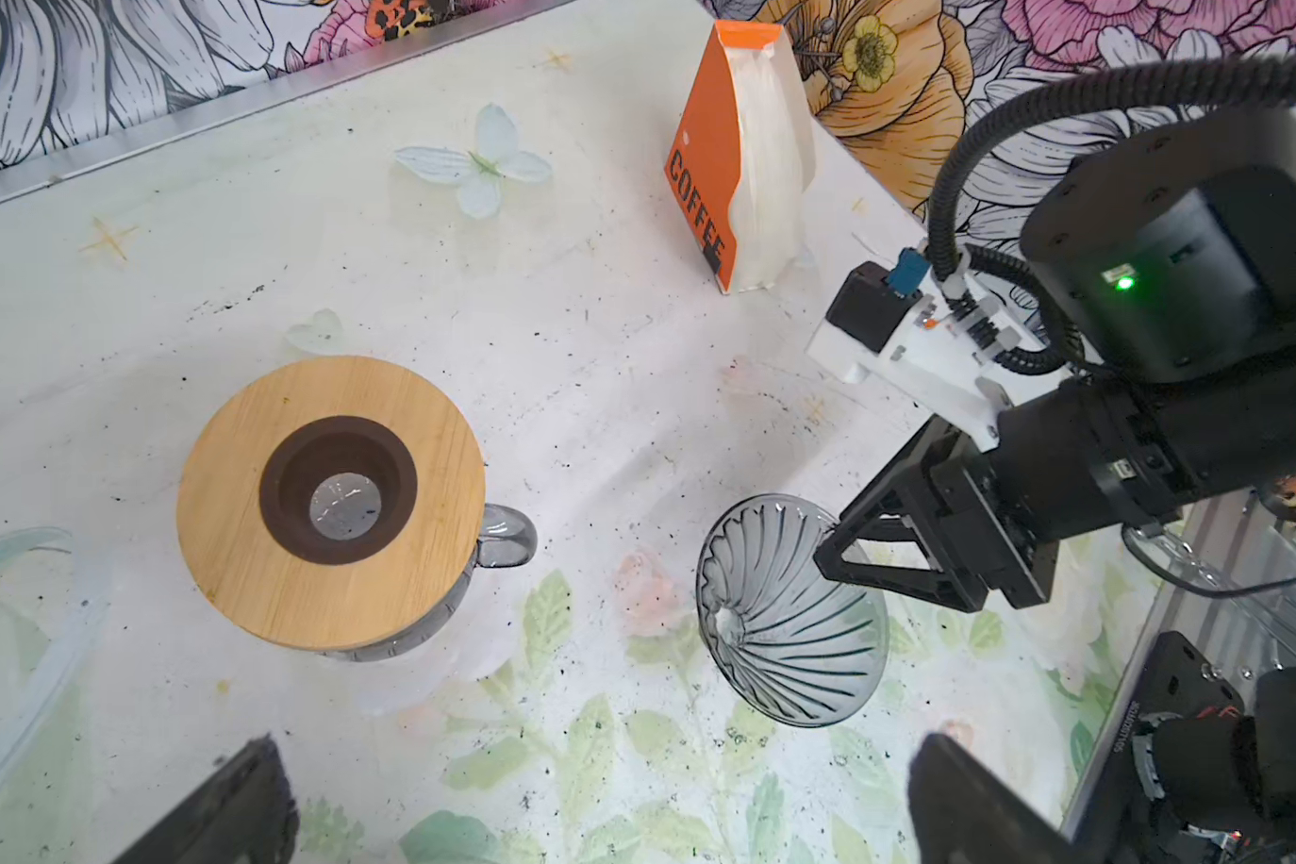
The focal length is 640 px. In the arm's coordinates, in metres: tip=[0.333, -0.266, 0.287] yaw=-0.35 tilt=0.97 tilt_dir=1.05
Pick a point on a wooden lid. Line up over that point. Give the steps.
Wooden lid: at (333, 415)
Going straight down, the gripper lands at: (468, 778)
Error right in the image ≈ -0.078 m
Error up in the image ≈ 0.132 m
Image right, in the arm's axes = (cos(yaw), sin(yaw)) = (cos(-0.35), sin(-0.35)) = (0.939, -0.343)
Image up, in the arm's axes = (-sin(yaw), cos(yaw)) = (0.343, 0.939)
Move = error right × image right + error up × image up = -0.078 × (0.939, -0.343) + 0.132 × (0.343, 0.939) = (-0.028, 0.151) m
Goal = tip + move = (0.333, -0.266) + (-0.028, 0.151) = (0.305, -0.115) m
Length of the move = √((-0.028)² + 0.151²) = 0.154 m
Lined up before the move (within 0.02 m)? 0.154 ≥ 0.02, so no
